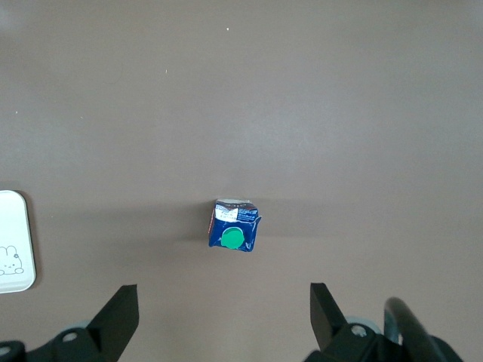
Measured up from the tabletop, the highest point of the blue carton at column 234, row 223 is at 20.9 centimetres.
